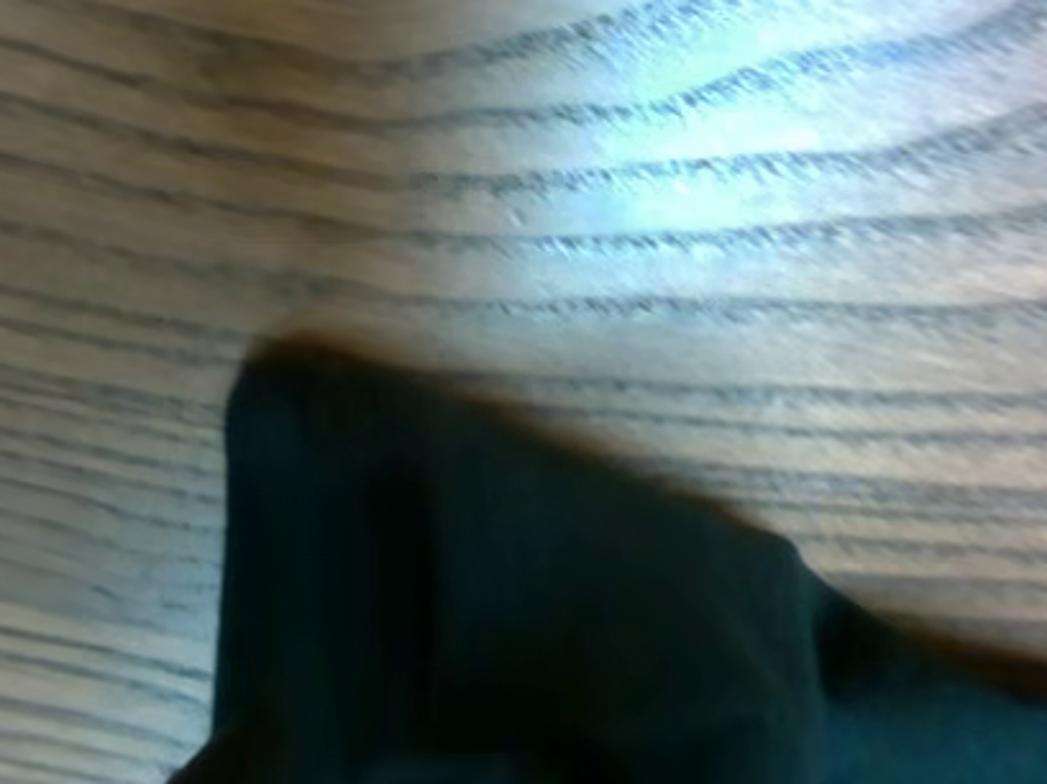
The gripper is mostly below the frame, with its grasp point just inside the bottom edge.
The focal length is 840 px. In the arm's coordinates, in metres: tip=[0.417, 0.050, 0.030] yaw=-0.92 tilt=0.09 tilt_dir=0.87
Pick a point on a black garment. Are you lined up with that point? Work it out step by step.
Black garment: at (567, 710)
Going straight down, the gripper lands at: (410, 607)
Offset right in the picture: about 0.024 m
Offset up in the picture: about -0.016 m
Picture right, in the arm's axes = (cos(yaw), sin(yaw)) = (cos(-0.92), sin(-0.92)) = (0.606, -0.796)
Picture up, in the arm's axes = (-sin(yaw), cos(yaw)) = (0.796, 0.606)
Move = offset right * picture right + offset up * picture up = 0.024 * (0.606, -0.796) + (-0.016) * (0.796, 0.606) = (0.002, -0.029) m
Target = tip + move = (0.417, 0.050) + (0.002, -0.029) = (0.419, 0.021) m
Distance to move = sqrt(0.002^2 + (-0.029)^2) = 0.029 m
Lined up (within 0.02 m)? 0.029 >= 0.02, so no
